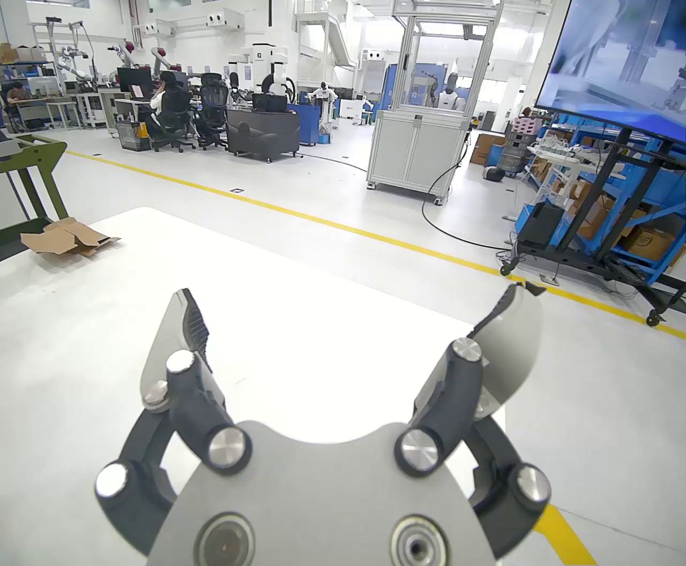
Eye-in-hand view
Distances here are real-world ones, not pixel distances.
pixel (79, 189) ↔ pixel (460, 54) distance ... 220.3 inches
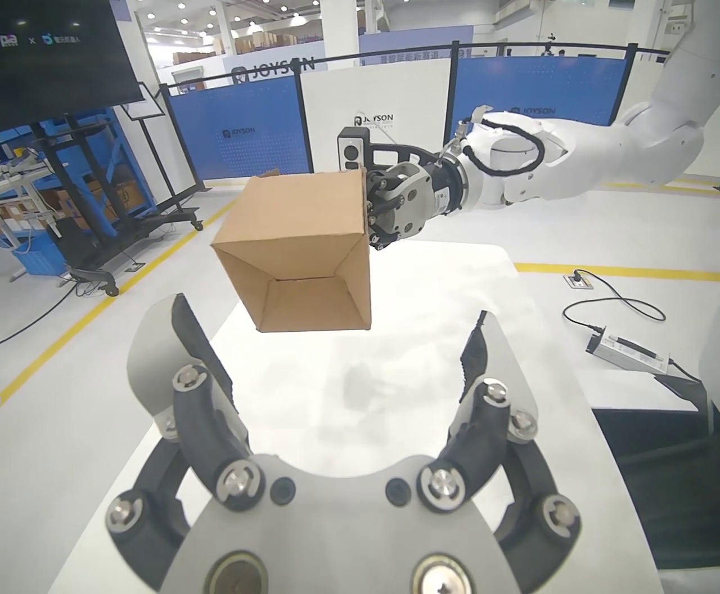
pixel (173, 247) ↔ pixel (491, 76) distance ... 121.2 inches
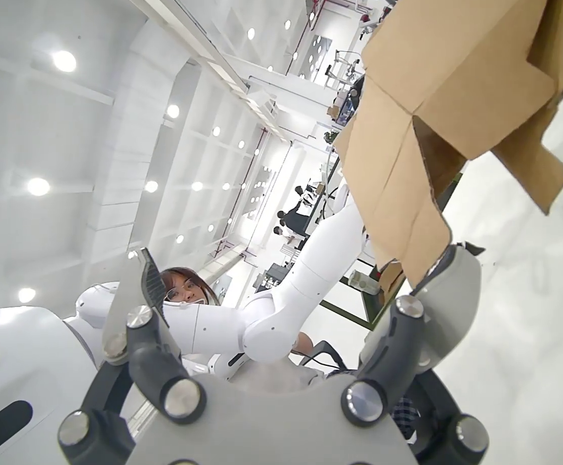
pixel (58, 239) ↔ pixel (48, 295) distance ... 35.2 inches
